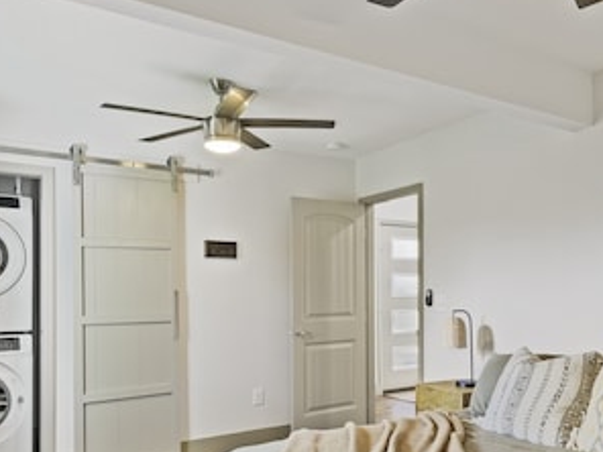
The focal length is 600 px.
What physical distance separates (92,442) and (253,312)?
1.52 metres

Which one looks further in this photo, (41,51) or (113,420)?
(113,420)

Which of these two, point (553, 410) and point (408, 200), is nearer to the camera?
point (553, 410)

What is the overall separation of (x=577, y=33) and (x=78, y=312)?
348 centimetres

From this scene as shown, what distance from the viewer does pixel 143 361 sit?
4400 mm

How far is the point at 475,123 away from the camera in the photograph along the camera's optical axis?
4.17 m

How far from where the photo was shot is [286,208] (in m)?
5.13

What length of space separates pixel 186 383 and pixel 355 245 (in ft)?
6.18

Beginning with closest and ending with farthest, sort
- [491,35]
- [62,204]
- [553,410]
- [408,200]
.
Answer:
[553,410] → [491,35] → [62,204] → [408,200]

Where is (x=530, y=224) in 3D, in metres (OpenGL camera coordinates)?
(1.44, 0.00, -3.66)

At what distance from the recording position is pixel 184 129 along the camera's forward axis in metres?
3.94

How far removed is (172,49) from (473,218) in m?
2.19

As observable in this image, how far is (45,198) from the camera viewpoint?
4.33m

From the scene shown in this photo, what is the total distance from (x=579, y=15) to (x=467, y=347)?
2.18 m

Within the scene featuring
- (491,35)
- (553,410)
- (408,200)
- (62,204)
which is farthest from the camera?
(408,200)

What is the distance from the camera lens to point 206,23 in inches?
91.6

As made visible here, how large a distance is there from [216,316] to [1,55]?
226 cm

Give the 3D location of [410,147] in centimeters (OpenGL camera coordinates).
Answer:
(88, 60, -479)

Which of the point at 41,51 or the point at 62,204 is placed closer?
the point at 41,51

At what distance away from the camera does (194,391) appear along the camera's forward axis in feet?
15.1

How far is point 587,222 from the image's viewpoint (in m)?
3.31

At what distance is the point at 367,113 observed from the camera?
4.11 meters

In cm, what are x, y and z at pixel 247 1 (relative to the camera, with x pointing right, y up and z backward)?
(-18, 82, -240)
